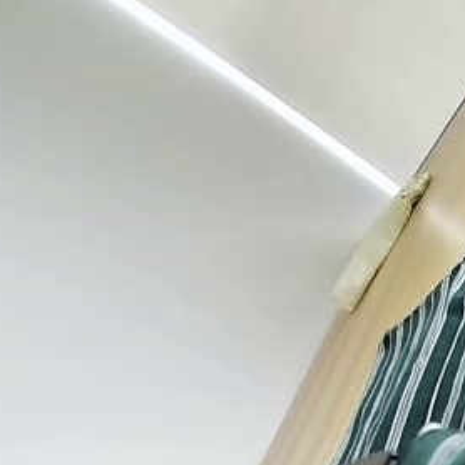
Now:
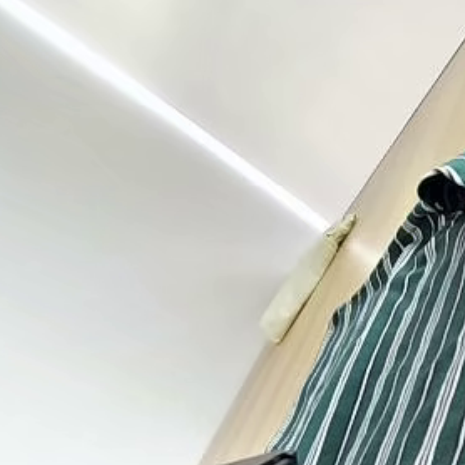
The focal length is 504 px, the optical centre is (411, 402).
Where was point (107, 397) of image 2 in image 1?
[194, 369]
